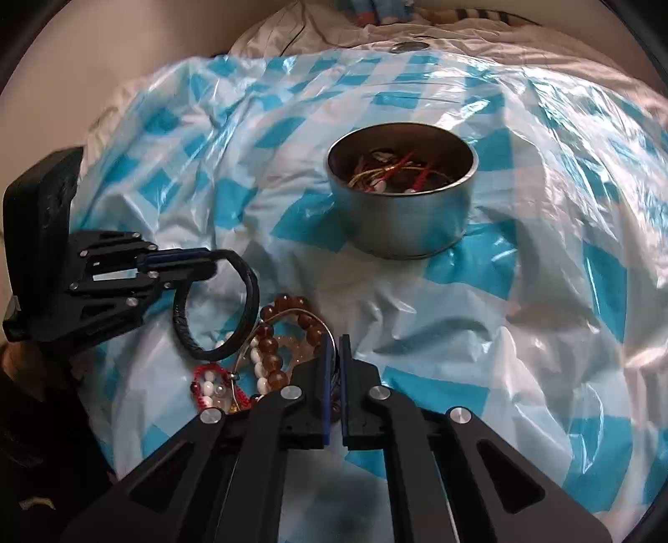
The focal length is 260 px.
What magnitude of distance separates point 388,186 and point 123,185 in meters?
0.361

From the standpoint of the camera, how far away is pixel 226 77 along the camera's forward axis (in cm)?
37.5

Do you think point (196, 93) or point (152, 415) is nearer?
point (152, 415)

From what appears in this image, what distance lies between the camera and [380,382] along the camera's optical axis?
87 millimetres

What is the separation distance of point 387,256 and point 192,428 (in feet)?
0.448

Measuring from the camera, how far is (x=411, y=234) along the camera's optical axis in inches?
5.42

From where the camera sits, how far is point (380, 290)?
144mm

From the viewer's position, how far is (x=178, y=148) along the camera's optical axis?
31.8cm

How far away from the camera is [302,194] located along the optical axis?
204 mm

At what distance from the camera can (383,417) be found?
0.229 feet

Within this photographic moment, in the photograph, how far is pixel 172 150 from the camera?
0.311 meters

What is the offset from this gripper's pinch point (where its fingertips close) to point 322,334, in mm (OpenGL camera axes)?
(-8, 8, -2)

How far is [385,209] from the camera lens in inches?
5.00

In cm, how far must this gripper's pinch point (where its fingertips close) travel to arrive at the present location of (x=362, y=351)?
1.3

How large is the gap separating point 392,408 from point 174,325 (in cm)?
16.2

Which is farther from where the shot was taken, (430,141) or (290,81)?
(290,81)

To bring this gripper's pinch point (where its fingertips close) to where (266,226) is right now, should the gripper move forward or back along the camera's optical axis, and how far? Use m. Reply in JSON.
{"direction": "forward", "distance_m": 0.062}

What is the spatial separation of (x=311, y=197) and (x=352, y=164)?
0.045m

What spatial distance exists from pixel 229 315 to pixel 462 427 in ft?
0.517

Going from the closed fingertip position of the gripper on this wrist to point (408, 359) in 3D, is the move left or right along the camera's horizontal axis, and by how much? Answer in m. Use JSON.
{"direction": "right", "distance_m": 0.036}

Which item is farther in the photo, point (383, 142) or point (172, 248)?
point (172, 248)

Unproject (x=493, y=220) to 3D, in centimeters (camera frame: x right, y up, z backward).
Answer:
(10.6, 3.9, -14.5)

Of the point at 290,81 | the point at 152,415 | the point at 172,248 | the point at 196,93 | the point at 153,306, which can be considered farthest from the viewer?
the point at 290,81

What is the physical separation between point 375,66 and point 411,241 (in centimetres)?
44.7

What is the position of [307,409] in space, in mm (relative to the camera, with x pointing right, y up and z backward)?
(-9, -41, -74)

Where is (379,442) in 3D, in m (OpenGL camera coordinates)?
(0.013, -0.049, -0.065)

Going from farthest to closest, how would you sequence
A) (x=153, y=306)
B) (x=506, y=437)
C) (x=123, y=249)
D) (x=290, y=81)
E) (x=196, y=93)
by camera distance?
(x=290, y=81) > (x=196, y=93) > (x=153, y=306) > (x=123, y=249) > (x=506, y=437)
